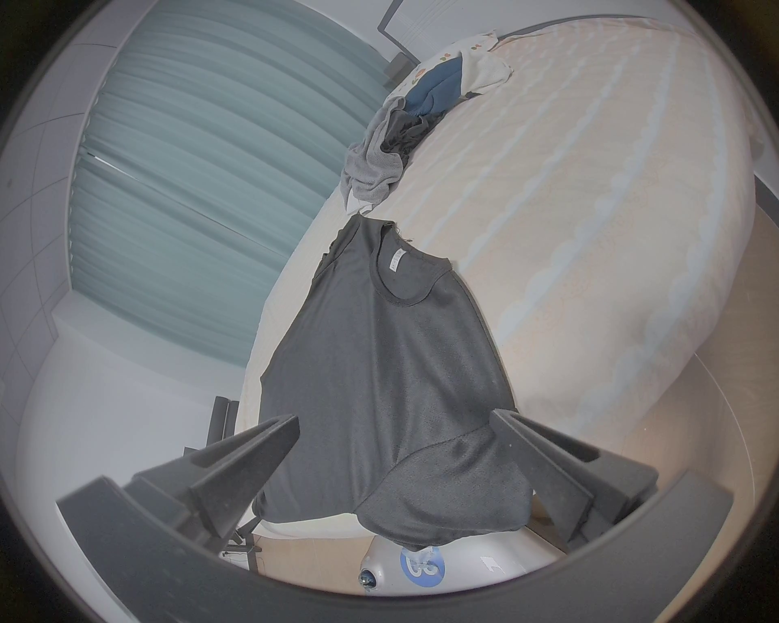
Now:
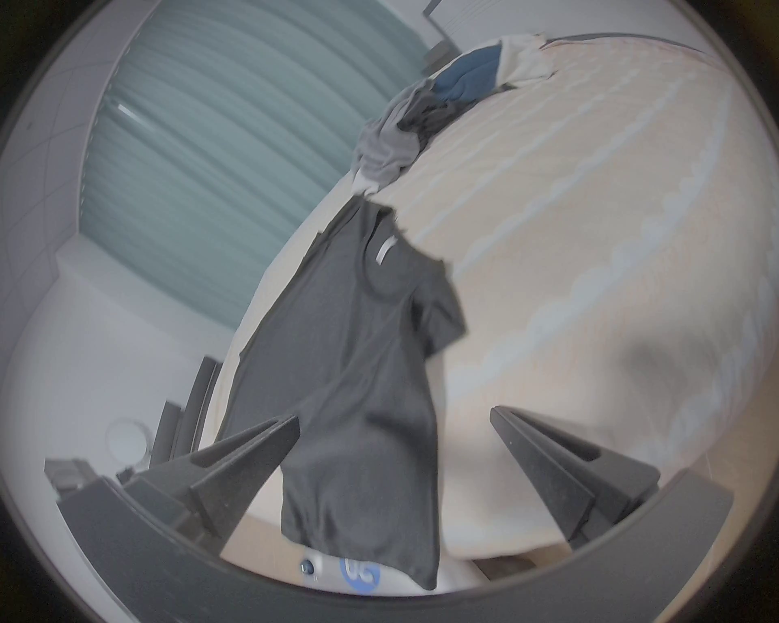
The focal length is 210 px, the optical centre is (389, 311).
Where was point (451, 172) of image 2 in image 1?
[439, 185]
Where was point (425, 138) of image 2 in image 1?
[406, 154]
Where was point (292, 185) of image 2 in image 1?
[279, 214]
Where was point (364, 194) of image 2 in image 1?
[360, 213]
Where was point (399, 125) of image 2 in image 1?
[383, 147]
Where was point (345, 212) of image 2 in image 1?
[346, 232]
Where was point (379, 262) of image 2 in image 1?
[394, 270]
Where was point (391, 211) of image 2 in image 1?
[393, 224]
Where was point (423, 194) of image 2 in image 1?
[418, 207]
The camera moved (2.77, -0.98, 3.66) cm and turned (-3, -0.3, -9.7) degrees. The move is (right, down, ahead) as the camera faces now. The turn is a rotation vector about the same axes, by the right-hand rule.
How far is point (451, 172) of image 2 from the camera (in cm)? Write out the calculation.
Match in image 1: (439, 185)
Lens distortion: too large to triangulate
Depth ≈ 22.9 cm
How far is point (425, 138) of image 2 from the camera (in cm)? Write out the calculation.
Match in image 1: (406, 154)
Lens distortion: too large to triangulate
Depth ≈ 35.5 cm
